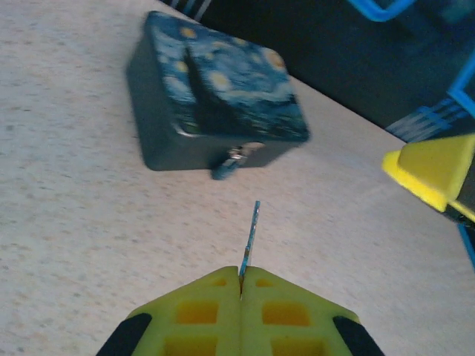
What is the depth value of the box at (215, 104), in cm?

25.6 cm

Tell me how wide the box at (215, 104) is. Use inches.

7.1 in

